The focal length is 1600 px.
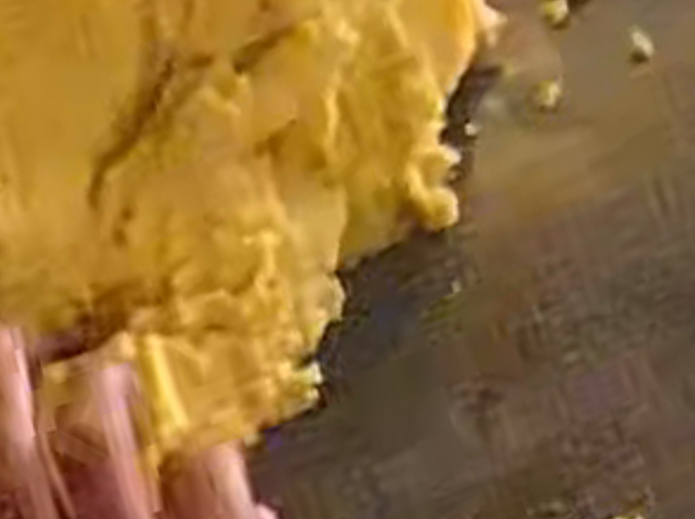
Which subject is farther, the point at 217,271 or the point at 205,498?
the point at 217,271

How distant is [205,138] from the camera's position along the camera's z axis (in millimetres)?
524

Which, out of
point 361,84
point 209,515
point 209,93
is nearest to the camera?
point 209,515

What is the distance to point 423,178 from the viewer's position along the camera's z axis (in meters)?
0.596

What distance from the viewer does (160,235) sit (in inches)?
20.53

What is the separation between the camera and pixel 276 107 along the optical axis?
0.542m

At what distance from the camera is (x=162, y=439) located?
51.2 centimetres

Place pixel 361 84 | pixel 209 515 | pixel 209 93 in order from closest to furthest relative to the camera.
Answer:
pixel 209 515
pixel 209 93
pixel 361 84

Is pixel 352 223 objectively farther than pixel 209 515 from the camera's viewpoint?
Yes

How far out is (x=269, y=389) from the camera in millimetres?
536

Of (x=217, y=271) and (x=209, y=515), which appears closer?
(x=209, y=515)

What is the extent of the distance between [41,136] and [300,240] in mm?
106

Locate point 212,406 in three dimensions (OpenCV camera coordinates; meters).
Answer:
(-0.043, 0.047, 0.523)

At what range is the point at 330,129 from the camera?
22.40 inches

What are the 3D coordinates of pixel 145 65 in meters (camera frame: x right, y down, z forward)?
(-0.064, -0.062, 0.513)

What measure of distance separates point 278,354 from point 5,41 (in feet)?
0.446

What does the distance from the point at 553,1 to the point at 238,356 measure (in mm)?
223

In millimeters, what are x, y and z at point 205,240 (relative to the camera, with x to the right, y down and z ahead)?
(-47, -6, 530)

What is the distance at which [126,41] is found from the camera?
0.511 meters

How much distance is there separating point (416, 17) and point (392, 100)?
0.111 feet

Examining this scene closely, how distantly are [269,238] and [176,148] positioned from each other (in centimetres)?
5.3

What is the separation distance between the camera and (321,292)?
0.559 m

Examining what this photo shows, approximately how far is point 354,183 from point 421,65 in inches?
2.17
